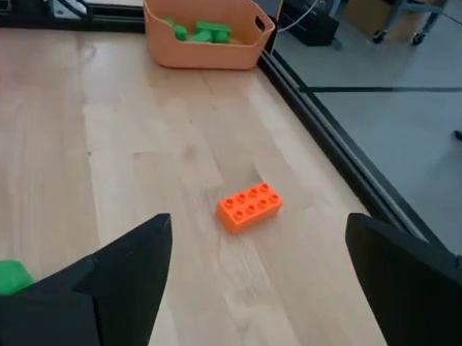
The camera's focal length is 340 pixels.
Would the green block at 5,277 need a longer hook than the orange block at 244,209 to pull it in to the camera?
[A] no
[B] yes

A

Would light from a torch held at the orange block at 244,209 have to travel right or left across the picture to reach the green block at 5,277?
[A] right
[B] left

B

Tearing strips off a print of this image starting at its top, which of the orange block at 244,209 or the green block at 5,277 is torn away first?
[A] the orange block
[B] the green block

A

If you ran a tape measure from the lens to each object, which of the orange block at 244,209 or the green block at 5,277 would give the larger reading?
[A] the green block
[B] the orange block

B

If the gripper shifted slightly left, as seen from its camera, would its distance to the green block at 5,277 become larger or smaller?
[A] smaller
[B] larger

A

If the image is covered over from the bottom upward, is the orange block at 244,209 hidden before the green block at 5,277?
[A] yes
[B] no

B

